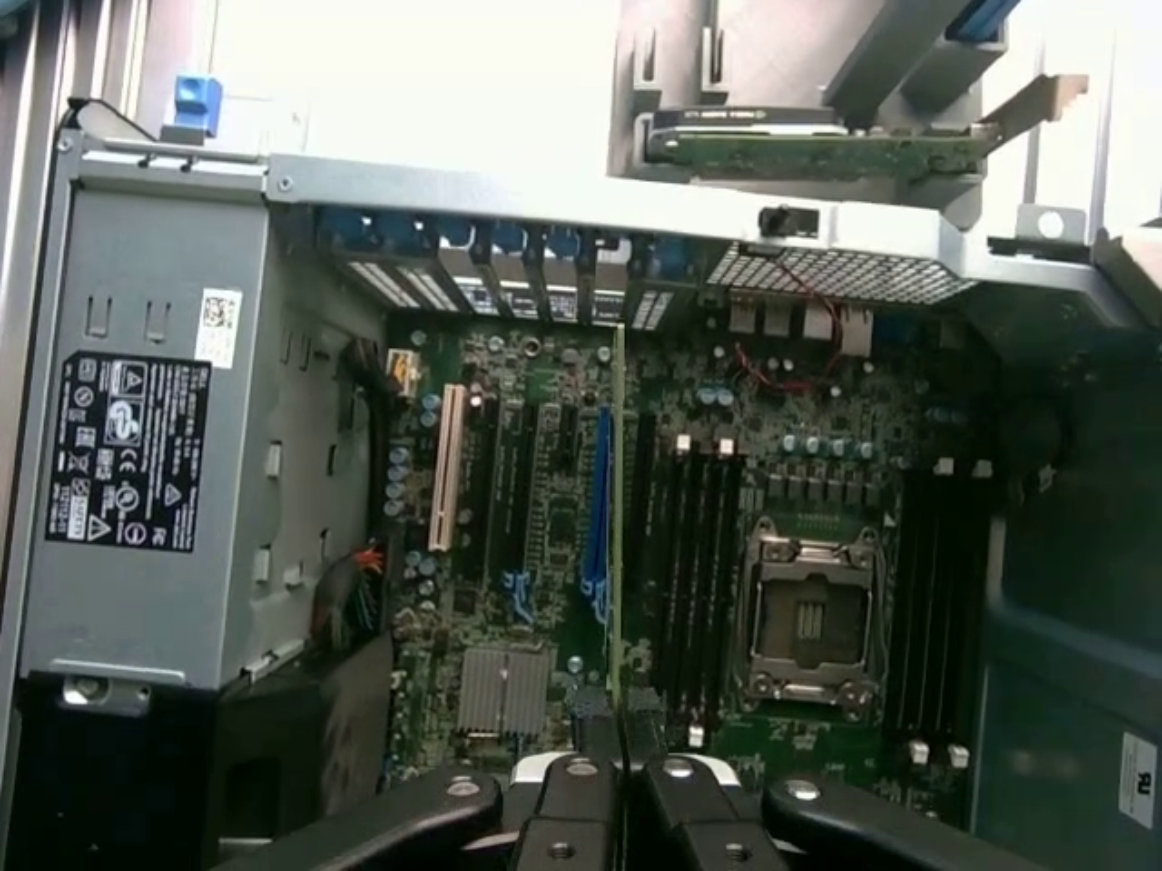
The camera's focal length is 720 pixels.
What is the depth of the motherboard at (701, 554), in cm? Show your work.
Actual size ≈ 30.6 cm
Opposite edges: (393, 534), (971, 572)
Apparent size = √((971 − 393)² + (572 − 534)²) = 579 px
Depth = focal length × actual size / apparent size = 720 × 30.6 / 579 = 38.1 cm
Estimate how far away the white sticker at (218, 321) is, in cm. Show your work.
Actual size ≈ 2.6 cm
Opposite edges: (212, 365), (223, 289)
Apparent size = √((223 − 212)² + (365 − 289)²) = 77 px
Depth = focal length × actual size / apparent size = 720 × 2.6 / 77 = 24.3 cm
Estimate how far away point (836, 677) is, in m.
0.372
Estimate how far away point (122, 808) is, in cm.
23.2
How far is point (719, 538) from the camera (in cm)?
37.9
